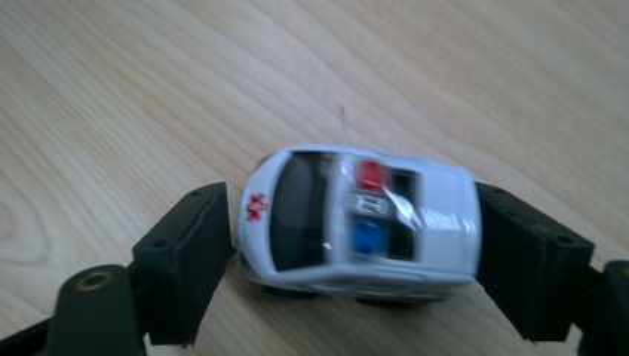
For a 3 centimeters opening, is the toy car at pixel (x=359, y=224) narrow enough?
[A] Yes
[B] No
B

